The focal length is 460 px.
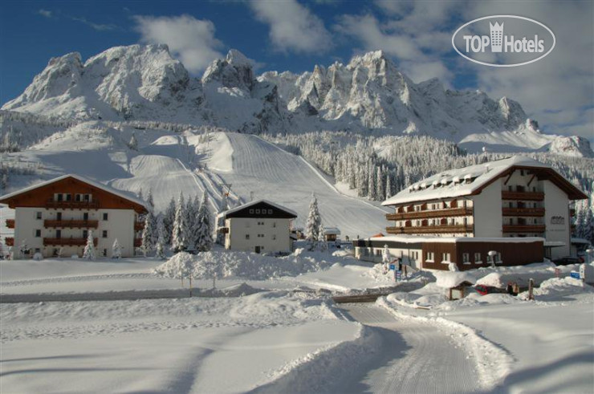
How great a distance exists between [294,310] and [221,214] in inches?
2055

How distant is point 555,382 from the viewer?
447 inches

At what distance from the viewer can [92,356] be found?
15344mm

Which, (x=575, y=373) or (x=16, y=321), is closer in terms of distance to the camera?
(x=575, y=373)

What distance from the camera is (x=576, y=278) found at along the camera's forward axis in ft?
111

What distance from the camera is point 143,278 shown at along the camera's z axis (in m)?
39.0

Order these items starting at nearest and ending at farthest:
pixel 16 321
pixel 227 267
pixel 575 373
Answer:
pixel 575 373 → pixel 16 321 → pixel 227 267

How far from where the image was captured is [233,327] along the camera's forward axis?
21.8 metres

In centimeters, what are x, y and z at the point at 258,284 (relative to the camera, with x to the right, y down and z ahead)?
(-327, 736, 3859)

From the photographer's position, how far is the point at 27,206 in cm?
5172

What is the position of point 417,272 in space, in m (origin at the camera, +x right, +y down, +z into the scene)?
(11.75, 7.34, 44.62)

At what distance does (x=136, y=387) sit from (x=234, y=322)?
12.5 m

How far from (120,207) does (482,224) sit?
41.7 m

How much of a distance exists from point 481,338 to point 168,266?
31748 mm

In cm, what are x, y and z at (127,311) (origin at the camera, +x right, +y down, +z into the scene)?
(-987, 667, 2667)

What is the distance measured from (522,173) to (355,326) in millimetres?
42983

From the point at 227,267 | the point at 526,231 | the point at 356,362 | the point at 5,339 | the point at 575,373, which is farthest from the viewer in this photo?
the point at 526,231

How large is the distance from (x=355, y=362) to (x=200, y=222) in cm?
5258

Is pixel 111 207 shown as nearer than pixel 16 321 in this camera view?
No

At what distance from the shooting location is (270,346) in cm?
1714

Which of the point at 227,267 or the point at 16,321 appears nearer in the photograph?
the point at 16,321

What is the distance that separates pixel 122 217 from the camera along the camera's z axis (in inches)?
2127

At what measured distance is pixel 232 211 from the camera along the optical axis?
64250 millimetres
